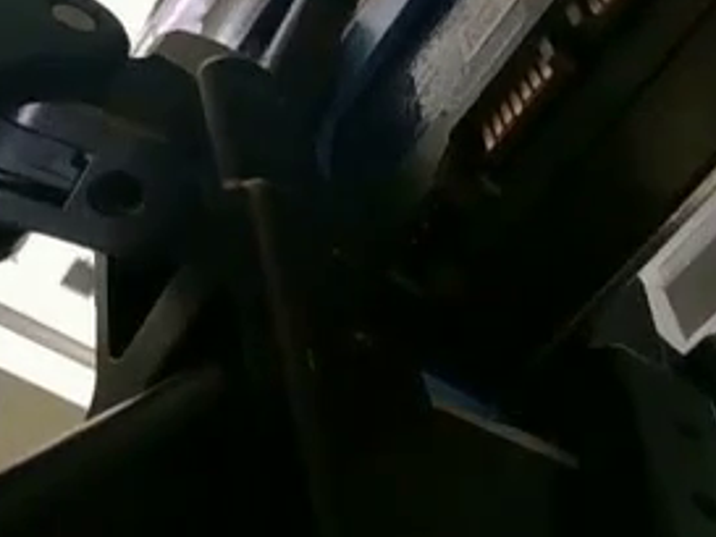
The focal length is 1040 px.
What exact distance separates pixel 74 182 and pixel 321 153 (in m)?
0.03

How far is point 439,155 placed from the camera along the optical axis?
0.331 feet

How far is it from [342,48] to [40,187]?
0.140 feet

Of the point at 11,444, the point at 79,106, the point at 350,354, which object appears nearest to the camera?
the point at 350,354

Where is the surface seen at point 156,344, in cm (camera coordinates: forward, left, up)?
(9.9, 1.9, -0.7)

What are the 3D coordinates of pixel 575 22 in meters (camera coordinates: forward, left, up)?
(0.090, -0.019, 0.022)

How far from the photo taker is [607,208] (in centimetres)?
9.4

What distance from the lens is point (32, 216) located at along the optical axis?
0.11 meters

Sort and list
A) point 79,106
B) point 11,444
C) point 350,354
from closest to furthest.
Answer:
1. point 350,354
2. point 79,106
3. point 11,444

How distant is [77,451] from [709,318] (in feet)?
0.68

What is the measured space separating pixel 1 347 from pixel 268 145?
207mm

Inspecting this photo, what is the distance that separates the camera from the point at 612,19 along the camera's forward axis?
8.7cm

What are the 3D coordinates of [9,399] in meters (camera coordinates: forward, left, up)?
(0.305, 0.101, -0.037)

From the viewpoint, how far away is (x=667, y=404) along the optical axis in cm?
9.9

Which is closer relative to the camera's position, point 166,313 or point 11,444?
point 166,313

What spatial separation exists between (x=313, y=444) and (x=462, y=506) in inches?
0.48

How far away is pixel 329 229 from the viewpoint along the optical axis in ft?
0.32

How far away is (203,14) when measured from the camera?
9.07 inches

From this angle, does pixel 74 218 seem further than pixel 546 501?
Yes

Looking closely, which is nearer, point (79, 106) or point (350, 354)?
point (350, 354)

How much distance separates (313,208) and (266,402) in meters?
0.03

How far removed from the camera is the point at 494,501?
0.08 metres

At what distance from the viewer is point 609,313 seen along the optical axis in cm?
11.0
